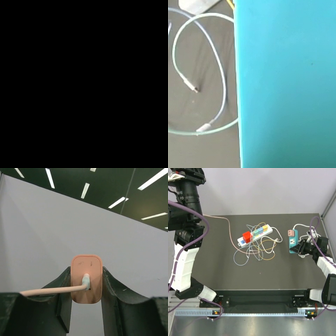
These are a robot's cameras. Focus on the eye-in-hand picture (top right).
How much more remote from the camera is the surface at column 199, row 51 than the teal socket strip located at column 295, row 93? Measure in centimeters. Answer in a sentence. That's about 38.9 cm.
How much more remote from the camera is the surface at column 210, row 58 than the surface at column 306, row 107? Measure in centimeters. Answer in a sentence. That's about 36.7 cm.
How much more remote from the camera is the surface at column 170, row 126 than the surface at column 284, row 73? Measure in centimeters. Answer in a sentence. That's about 41.0 cm.
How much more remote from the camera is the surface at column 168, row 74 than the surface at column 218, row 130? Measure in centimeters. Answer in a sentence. That's about 12.4 cm.
